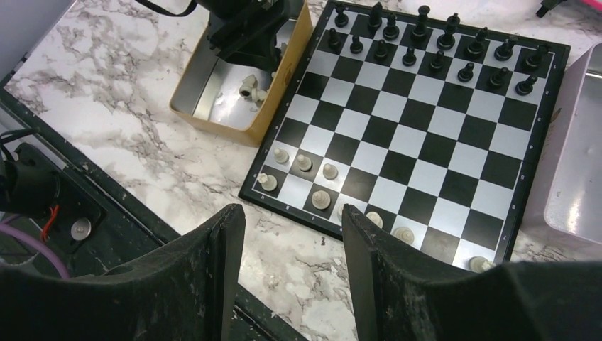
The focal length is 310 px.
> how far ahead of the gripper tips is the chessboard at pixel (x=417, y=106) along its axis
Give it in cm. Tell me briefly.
Approximately 19.1 centimeters.
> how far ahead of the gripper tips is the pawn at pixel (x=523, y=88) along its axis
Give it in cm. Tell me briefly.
It's 18.5 centimeters.
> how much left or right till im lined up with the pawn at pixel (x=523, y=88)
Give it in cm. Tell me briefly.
It's 23.2 centimeters right.
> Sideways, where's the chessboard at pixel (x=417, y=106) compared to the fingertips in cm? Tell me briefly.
13.1 centimeters right.
